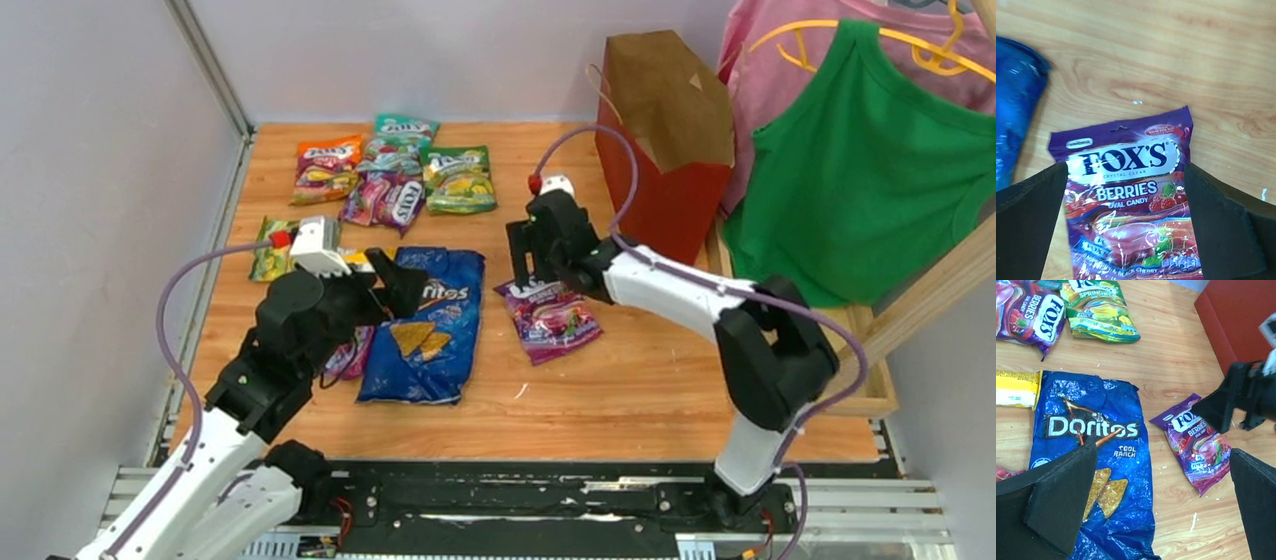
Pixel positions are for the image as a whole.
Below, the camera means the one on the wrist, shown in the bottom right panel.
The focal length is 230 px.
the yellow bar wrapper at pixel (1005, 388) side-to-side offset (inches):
9 left
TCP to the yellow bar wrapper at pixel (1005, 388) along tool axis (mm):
145
